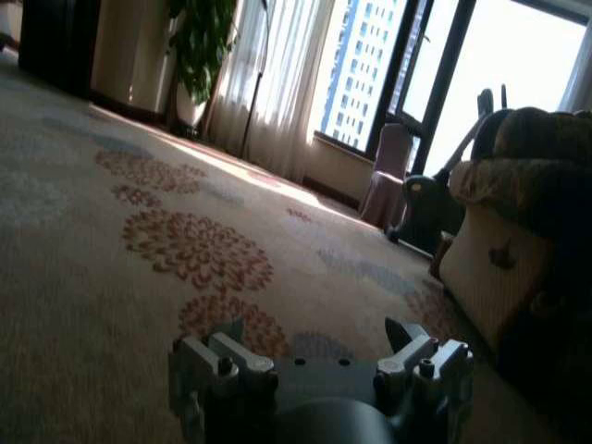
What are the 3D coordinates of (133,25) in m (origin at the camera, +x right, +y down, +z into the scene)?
(-1.609, -1.460, 2.930)

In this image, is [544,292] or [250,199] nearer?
[544,292]

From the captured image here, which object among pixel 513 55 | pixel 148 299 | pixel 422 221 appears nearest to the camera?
pixel 148 299

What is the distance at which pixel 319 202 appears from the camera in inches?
120.34

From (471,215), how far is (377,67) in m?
2.347

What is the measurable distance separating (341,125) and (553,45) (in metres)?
2.398

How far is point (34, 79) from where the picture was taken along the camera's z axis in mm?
2820

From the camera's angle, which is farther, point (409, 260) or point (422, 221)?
point (422, 221)

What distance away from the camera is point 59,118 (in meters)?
1.984

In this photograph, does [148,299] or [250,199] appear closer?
[148,299]

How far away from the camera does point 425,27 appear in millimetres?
3299

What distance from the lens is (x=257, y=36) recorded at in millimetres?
3677

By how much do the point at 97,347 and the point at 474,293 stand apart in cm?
153.6

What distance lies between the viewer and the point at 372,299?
53.87 inches

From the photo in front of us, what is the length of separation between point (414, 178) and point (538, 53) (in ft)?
6.705

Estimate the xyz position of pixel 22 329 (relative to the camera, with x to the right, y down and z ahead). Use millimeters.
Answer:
(-517, 149, 563)

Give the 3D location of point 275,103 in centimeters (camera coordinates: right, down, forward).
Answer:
(-28.4, -112.1, 370.2)

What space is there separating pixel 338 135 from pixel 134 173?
2.689 meters

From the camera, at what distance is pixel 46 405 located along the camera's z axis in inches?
18.47

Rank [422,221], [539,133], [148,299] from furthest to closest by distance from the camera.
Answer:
[422,221]
[539,133]
[148,299]

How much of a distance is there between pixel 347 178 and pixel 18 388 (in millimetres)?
3456

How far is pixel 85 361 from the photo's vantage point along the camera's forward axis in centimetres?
55.8

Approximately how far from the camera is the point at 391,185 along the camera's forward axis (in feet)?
10.207
